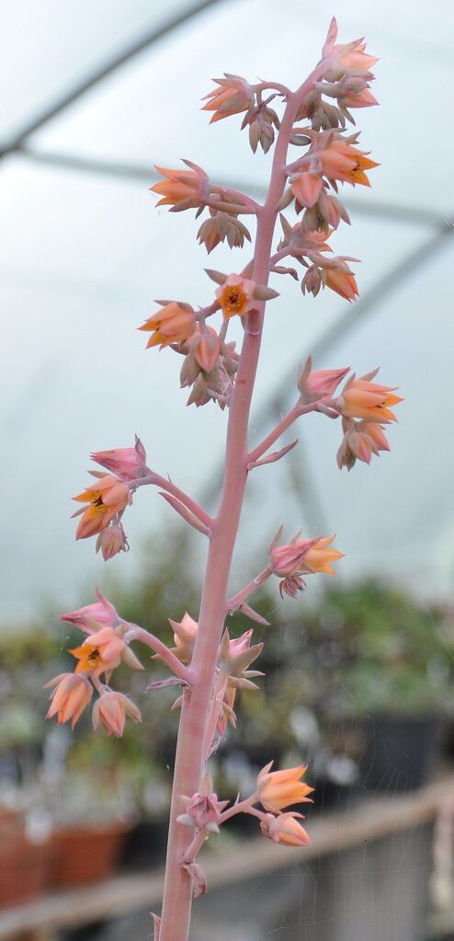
What is the distance between the camera and the open flower with yellow center near (100, 504)? roughly 0.4 metres
Guess how far the flower cluster near (218, 383) is from the lens. roughly 0.5 metres
The pink flower stem near (175, 494) vs the surface at (257, 24): is the first one nearer the camera? Reply YES or NO. YES
How far away from the viewer does the terracotta pot near (86, 853) sit? roughly 1.8 metres
How far away does the surface at (241, 25) sit from the point where this was shot? roughly 1.9 metres
